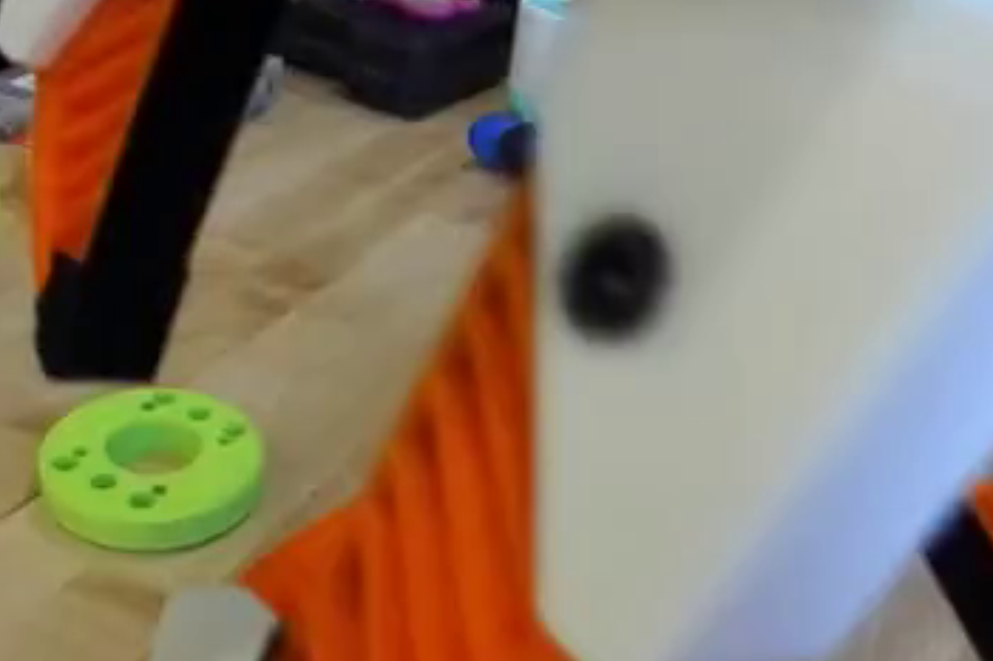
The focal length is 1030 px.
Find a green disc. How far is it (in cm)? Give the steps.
Pixel: (154, 452)
Endpoints: (38, 469), (259, 469)
Apparent size = 259 - 38 = 221 px
Real size ≈ 8.5 cm
Depth = focal length * real size / apparent size = 1030 * 8.5 / 221 = 39.6 cm
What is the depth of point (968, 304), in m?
0.077
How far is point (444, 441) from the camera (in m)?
0.114
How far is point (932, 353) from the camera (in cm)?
7.8
